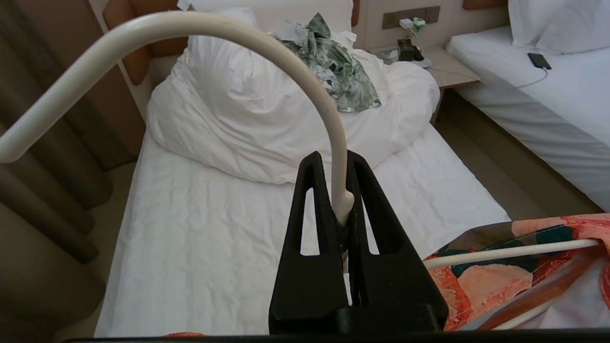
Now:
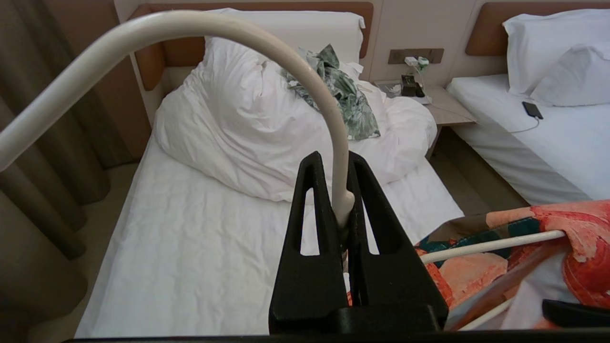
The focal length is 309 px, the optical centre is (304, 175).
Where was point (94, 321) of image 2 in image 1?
[110, 323]
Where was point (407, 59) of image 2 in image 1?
[401, 21]
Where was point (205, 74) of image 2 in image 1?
[191, 59]
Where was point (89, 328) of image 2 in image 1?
[106, 329]
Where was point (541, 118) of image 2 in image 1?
[549, 68]
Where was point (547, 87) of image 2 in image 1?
[554, 35]
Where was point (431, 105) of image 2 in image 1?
[431, 68]
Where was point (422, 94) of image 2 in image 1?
[421, 57]
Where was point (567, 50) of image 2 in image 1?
out of view
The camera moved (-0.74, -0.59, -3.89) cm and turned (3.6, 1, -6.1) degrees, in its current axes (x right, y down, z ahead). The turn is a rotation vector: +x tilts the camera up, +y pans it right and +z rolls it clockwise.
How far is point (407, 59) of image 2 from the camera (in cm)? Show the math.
In image 1: (401, 21)
Lens distortion: small
With the camera's turn undone = (401, 21) rotated by (-3.6, -1, 6.1) degrees = (407, 56)
Shift in y = 56 - 59 = -3 px, too small to triangulate
Depth by eye ~ 187.8 cm
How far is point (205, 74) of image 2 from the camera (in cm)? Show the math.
In image 1: (191, 59)
Lens distortion: small
With the camera's turn undone = (191, 59) rotated by (-3.6, -1, 6.1) degrees = (199, 69)
Shift in x = 199 - 205 = -6 px, too small to triangulate
Depth by eye ~ 111.0 cm
